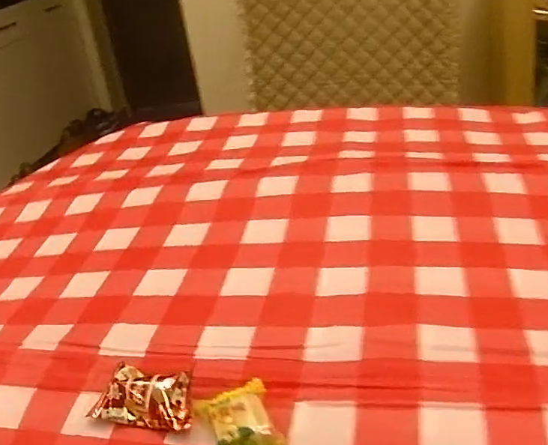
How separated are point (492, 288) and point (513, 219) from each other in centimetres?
7.8

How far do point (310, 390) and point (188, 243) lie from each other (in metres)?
0.163

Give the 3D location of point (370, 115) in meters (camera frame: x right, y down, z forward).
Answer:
(0.093, -0.107, 0.539)

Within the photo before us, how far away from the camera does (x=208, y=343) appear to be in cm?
28.0

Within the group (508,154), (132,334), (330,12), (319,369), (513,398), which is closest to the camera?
(513,398)

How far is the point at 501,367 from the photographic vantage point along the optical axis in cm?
23.7

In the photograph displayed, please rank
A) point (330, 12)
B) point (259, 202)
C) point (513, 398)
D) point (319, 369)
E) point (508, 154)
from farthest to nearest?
point (330, 12), point (508, 154), point (259, 202), point (319, 369), point (513, 398)

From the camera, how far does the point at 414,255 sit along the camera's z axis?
32.5 cm

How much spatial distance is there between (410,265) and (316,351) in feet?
0.287

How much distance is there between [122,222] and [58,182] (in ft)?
0.478

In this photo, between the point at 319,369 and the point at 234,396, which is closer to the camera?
the point at 234,396

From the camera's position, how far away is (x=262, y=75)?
1.121m

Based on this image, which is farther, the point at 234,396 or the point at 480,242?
the point at 480,242

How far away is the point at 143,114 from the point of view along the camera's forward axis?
314.4cm

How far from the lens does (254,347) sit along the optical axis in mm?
272

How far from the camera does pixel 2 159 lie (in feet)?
7.732

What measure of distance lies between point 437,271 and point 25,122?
8.515ft

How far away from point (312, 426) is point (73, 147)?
270.5 centimetres

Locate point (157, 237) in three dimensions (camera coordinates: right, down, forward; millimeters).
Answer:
(-82, 9, 389)

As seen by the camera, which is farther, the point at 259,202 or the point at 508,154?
the point at 508,154

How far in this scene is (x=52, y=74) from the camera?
8.859 ft

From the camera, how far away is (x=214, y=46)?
136.4 cm

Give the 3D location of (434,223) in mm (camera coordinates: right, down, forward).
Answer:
(102, -2, 352)
